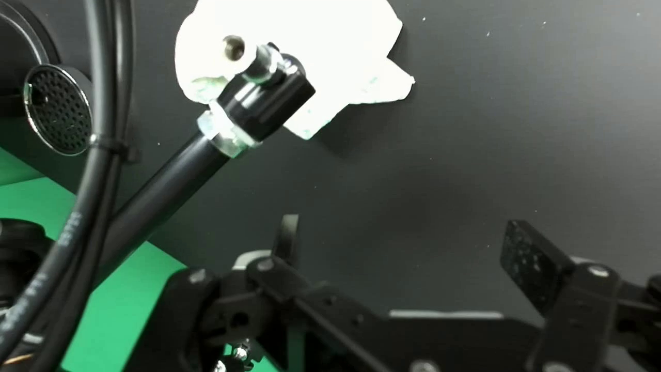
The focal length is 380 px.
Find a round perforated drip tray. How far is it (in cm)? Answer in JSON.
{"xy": [58, 87], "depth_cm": 36.7}
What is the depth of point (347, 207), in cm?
34.9
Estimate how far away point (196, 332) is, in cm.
8.9
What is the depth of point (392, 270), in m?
0.36
